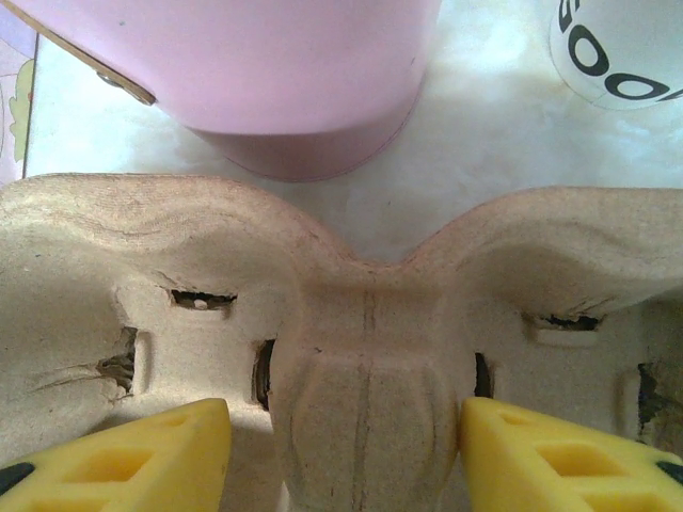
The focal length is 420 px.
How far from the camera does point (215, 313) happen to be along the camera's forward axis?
0.423 feet

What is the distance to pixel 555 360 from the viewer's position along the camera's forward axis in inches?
4.66

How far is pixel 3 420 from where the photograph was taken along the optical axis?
10.1cm

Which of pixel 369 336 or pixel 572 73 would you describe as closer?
pixel 369 336

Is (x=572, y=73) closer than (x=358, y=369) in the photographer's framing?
No

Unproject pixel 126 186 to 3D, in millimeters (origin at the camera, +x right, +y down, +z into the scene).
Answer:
(-47, -16, 91)

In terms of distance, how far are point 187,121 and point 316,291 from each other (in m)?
0.063

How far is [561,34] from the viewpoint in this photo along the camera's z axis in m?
0.156

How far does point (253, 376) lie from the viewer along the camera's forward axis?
12.9 centimetres

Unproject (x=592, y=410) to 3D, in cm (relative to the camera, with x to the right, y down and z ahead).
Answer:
(7.1, 4.2, 11.7)

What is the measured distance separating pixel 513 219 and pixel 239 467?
0.105m

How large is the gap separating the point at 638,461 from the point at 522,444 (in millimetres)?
17

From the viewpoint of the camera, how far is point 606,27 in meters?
0.132

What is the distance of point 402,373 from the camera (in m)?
0.084

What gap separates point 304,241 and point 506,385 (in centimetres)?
7.4

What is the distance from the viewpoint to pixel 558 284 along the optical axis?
0.316ft

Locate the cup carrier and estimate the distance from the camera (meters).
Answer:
[128,245], 0.093 meters

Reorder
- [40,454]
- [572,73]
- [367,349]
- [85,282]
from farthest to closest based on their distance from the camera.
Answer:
[572,73]
[85,282]
[367,349]
[40,454]
